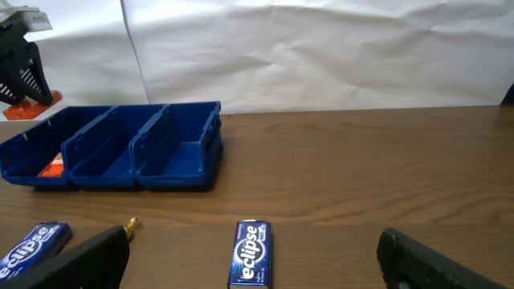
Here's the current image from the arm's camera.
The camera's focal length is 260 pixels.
Moving forward 0.06 m along where it's aimed, does the hand stay short of the blue pack @ (250, 267)? Return a boolean. True
How much should the hand move in the plane at right angles to the fingers to point right at the blue pack @ (250, 267) (m)? Round it. Left by 0.01 m / down by 0.14 m
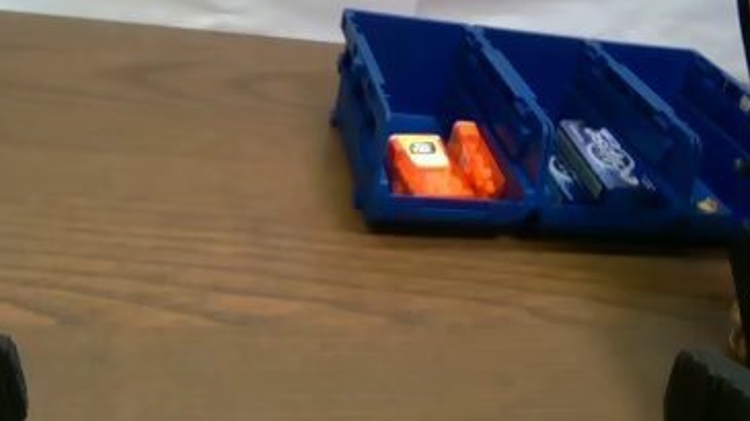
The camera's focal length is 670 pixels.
Moving forward 0.73 m along where it's aimed, does the hand stay short of the blue three-compartment tray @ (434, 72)? Return a boolean. False
